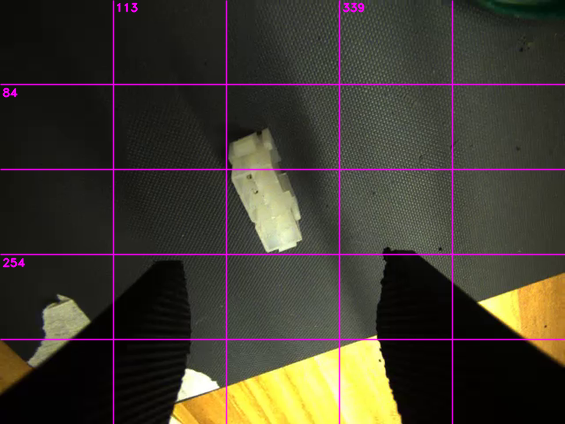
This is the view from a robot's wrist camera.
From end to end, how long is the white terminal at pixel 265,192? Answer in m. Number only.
0.037
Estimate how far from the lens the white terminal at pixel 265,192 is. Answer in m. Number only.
0.157
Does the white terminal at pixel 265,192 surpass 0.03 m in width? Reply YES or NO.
NO
